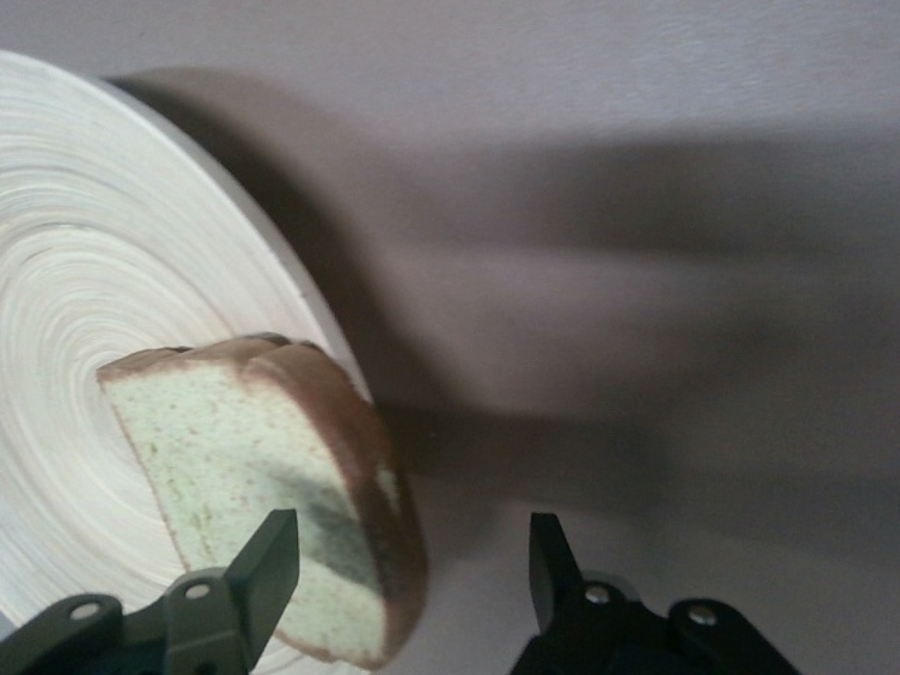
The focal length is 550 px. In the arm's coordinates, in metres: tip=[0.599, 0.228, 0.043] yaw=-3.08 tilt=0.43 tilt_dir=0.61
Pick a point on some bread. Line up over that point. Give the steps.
Bread: at (245, 428)
Spot straight below the gripper: (417, 537)
Offset right in the picture ≈ -0.052 m
Offset up in the picture ≈ 0.032 m
Picture right, in the arm's axes = (cos(yaw), sin(yaw)) = (cos(-3.08), sin(-3.08)) = (-0.998, -0.062)
Picture up, in the arm's axes = (-sin(yaw), cos(yaw)) = (0.062, -0.998)
Move = offset right × picture right + offset up × picture up = -0.052 × (-0.998, -0.062) + 0.032 × (0.062, -0.998) = (0.054, -0.029) m
Goal = tip + move = (0.599, 0.228) + (0.054, -0.029) = (0.653, 0.199) m
Distance to move = √(0.054² + (-0.029)²) = 0.061 m
Lined up before moving (within 0.02 m)? 0.061 ≥ 0.02, so no
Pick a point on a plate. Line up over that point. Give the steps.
Plate: at (135, 246)
Spot straight below the gripper: (417, 537)
Offset right in the picture ≈ -0.128 m
Offset up in the picture ≈ 0.077 m
Picture right, in the arm's axes = (cos(yaw), sin(yaw)) = (cos(-3.08), sin(-3.08)) = (-0.998, -0.062)
Picture up, in the arm's axes = (-sin(yaw), cos(yaw)) = (0.062, -0.998)
Move = offset right × picture right + offset up × picture up = -0.128 × (-0.998, -0.062) + 0.077 × (0.062, -0.998) = (0.133, -0.069) m
Goal = tip + move = (0.599, 0.228) + (0.133, -0.069) = (0.732, 0.159) m
Distance to move = √(0.133² + (-0.069)²) = 0.150 m
Lined up before moving (within 0.02 m)? 0.150 ≥ 0.02, so no
